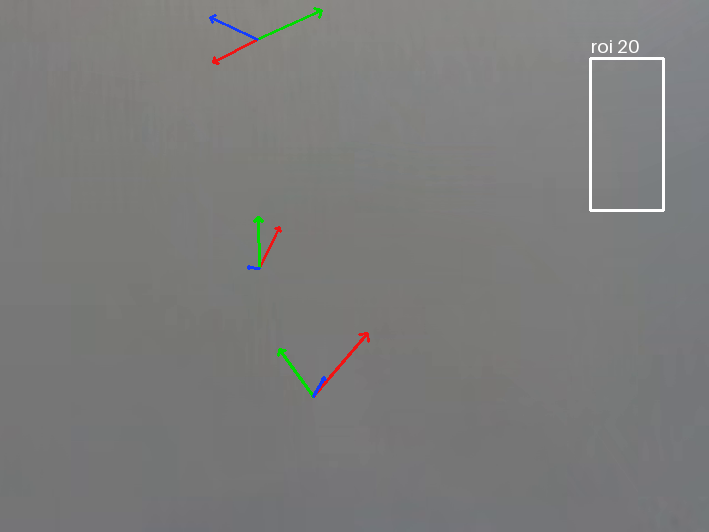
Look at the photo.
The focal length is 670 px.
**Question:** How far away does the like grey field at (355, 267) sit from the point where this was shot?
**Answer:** 0.422 meters.

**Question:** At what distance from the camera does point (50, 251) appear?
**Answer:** 0.410 meters.

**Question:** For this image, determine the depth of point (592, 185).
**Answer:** 0.438 meters.

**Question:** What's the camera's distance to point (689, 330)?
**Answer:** 0.427 meters.

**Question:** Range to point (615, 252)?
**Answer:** 0.433 meters.

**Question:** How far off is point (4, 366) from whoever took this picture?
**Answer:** 0.398 meters.

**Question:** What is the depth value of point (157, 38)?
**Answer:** 0.427 meters.

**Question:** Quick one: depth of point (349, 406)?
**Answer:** 0.410 meters.

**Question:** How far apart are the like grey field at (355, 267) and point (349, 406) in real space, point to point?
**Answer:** 0.086 meters.

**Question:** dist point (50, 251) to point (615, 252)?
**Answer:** 0.352 meters.

